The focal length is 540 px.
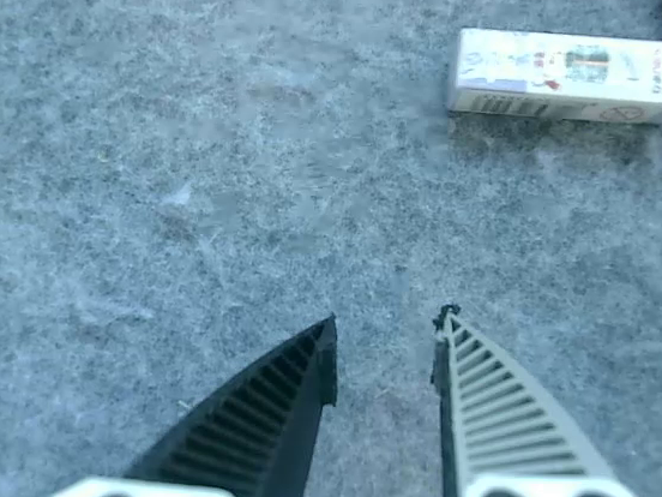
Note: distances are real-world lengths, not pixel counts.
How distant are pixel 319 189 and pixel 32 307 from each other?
0.297ft

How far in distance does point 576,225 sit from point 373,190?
6.1 cm

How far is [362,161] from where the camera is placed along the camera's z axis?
0.17 m

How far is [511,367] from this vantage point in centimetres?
10.2

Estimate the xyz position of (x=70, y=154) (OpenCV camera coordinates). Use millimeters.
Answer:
(-80, -29, 171)

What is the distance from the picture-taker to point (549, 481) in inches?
2.85

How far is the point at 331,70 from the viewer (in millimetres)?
171

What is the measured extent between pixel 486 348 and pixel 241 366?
7.5 centimetres

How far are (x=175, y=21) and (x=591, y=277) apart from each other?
0.495 feet

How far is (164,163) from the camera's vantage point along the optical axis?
0.17 meters

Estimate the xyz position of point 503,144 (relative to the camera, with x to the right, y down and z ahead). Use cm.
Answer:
(5.2, -3.2, 16.3)

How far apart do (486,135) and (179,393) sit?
118mm

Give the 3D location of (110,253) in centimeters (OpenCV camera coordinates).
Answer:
(-6.6, 0.2, 16.5)

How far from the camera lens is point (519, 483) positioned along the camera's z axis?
0.238ft

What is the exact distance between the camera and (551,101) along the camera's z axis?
0.15m

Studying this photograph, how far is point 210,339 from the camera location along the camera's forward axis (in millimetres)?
159

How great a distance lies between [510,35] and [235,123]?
0.09 meters

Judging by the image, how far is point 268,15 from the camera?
17.6cm
